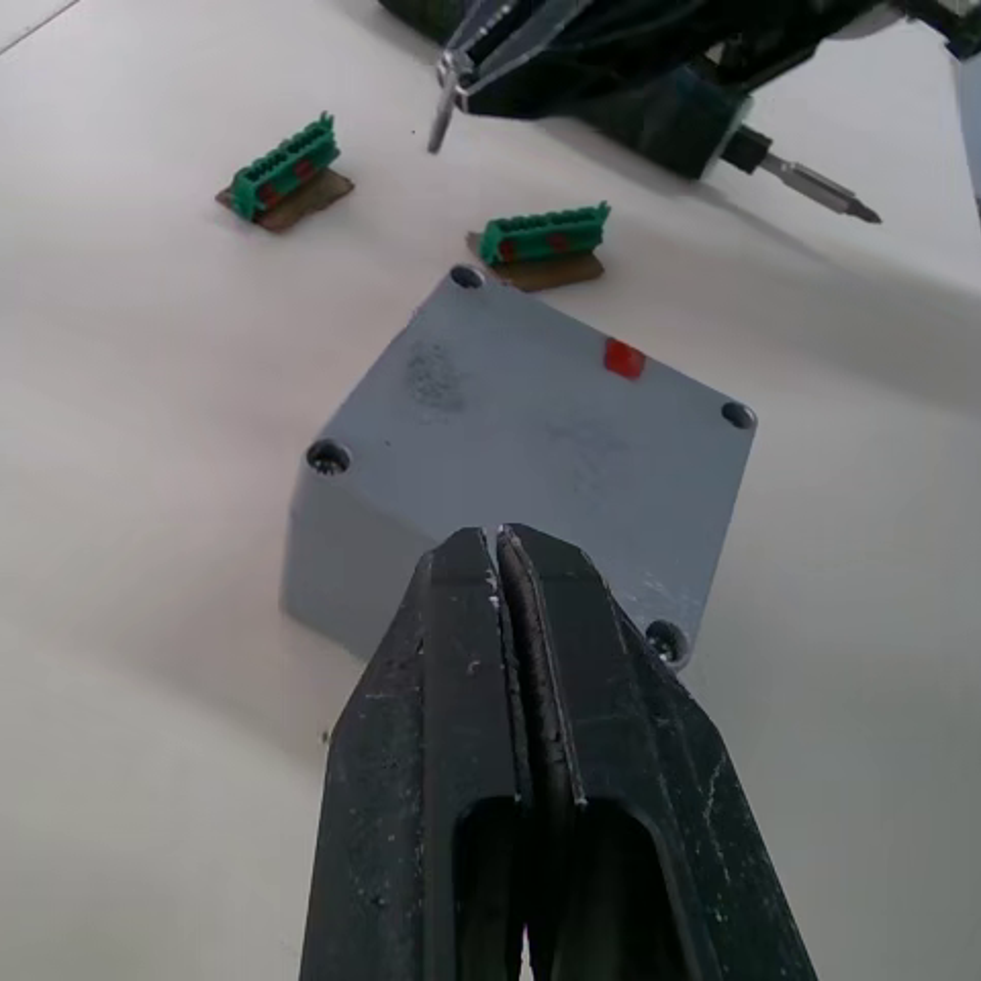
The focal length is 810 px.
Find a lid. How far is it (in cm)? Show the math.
Position in the image: (548, 407)
Opposite edges: (372, 366), (723, 537)
Size in pixels = √((723 − 372)² + (537 − 366)²) = 390 px
Real size ≈ 7.3 cm
Depth = focal length × real size / size in pixels = 810 × 7.3 / 390 = 15.2 cm
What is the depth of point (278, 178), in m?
0.246
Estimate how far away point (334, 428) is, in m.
0.143
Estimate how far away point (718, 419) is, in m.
0.167
